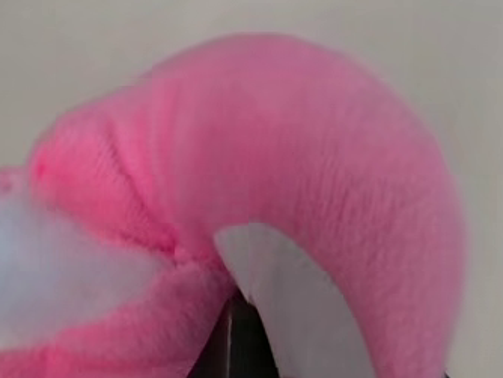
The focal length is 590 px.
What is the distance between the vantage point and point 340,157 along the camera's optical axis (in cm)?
7.2

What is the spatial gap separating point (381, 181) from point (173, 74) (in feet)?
0.17

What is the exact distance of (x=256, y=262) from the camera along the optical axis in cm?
7.2

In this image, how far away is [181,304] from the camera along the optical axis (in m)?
0.09

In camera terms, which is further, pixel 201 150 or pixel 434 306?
pixel 201 150

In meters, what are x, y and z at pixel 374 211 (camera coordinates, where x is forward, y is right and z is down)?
(0.065, 0.014, 0.003)

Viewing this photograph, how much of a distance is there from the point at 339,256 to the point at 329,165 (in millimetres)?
13

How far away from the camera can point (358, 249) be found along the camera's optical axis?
0.06 meters

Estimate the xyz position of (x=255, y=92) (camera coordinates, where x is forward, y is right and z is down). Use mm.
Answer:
(90, 1, -14)

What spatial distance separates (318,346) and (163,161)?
4.5 centimetres

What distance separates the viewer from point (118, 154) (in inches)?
3.83

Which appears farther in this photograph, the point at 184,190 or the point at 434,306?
the point at 184,190

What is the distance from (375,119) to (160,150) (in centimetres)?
3.6

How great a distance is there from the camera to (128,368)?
94 mm

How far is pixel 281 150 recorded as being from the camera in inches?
3.11

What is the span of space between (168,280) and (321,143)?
35 mm

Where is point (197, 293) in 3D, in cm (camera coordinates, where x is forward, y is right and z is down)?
(9.1, -0.8, 1.6)

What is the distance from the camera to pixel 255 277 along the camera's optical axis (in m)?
0.07

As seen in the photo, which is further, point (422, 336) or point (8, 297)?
point (8, 297)

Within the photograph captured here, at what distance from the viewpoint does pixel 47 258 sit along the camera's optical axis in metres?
0.10
